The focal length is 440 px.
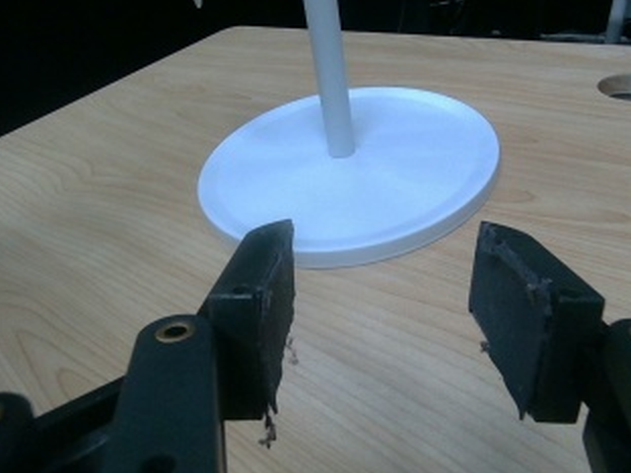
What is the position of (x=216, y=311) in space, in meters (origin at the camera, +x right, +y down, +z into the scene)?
(-0.016, 0.012, 0.073)

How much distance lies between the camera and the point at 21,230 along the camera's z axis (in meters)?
0.34

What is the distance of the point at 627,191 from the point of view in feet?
0.79

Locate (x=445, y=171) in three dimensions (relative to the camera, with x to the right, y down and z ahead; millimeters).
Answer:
(82, -41, 274)

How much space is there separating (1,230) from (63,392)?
192 mm

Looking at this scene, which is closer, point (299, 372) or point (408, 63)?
point (299, 372)

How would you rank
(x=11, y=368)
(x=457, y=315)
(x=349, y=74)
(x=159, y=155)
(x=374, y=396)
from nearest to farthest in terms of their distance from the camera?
(x=374, y=396)
(x=457, y=315)
(x=11, y=368)
(x=159, y=155)
(x=349, y=74)

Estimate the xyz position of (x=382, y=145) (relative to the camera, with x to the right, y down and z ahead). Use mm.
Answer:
(48, -65, 314)

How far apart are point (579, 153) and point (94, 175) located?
0.38 m

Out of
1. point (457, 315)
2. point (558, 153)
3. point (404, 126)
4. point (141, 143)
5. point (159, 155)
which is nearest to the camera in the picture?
point (457, 315)

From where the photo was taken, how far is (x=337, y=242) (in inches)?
9.55

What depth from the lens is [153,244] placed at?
29.4 cm

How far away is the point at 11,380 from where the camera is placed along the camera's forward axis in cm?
23.0

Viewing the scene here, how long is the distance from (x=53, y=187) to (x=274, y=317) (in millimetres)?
374

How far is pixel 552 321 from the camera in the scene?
69 mm

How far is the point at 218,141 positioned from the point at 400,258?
22.4 centimetres

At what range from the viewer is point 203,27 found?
2.738 feet

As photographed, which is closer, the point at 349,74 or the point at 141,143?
the point at 141,143

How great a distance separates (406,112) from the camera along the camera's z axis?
13.50 inches

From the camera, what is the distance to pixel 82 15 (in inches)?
26.13

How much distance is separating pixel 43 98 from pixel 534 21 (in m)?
1.51

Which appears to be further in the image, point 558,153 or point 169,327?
point 558,153

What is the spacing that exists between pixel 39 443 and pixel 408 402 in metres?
0.14
